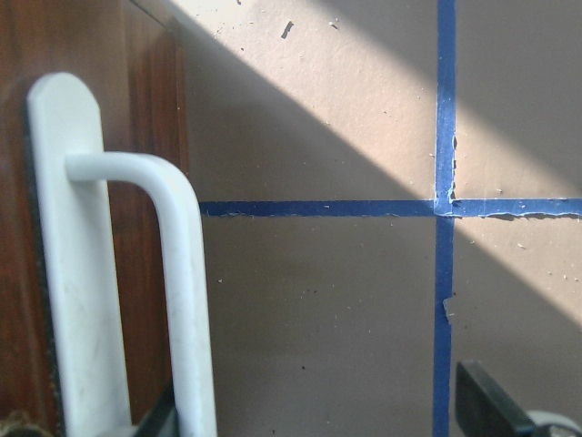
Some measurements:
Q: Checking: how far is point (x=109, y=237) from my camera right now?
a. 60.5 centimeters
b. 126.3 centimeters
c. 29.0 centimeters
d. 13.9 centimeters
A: d
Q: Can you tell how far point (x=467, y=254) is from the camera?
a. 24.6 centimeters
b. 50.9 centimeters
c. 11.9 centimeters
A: a
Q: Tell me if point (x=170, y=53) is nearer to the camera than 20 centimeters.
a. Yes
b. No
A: b
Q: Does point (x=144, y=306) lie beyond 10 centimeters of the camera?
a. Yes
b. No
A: a
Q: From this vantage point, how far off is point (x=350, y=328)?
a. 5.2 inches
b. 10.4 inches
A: b
